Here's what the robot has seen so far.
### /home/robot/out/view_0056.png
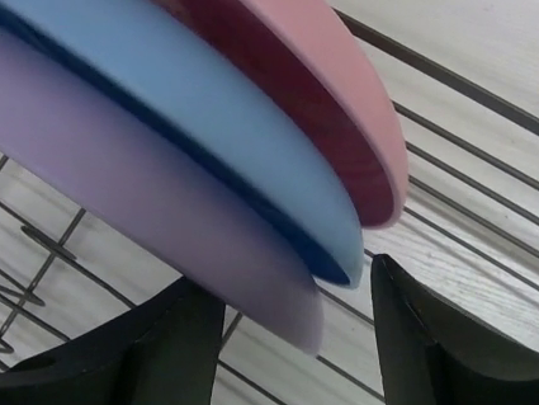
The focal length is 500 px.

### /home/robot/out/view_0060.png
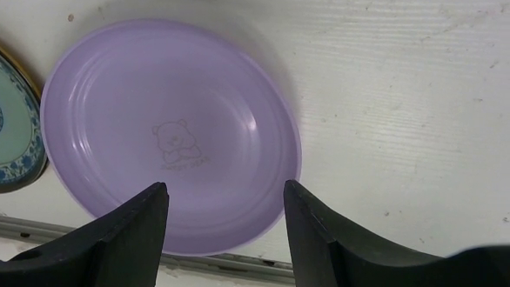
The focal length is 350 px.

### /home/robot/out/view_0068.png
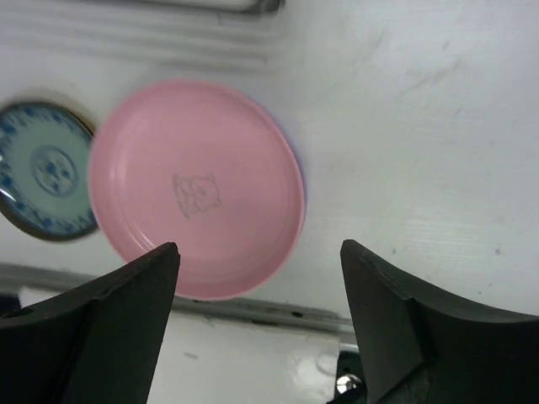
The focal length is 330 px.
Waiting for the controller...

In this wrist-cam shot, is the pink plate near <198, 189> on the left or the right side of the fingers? Left.
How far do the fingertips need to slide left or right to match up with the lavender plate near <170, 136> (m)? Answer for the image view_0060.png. 0.048 metres left.
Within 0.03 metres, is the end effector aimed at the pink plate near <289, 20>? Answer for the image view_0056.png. No.
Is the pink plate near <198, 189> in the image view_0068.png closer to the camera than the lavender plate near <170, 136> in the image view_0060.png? No.
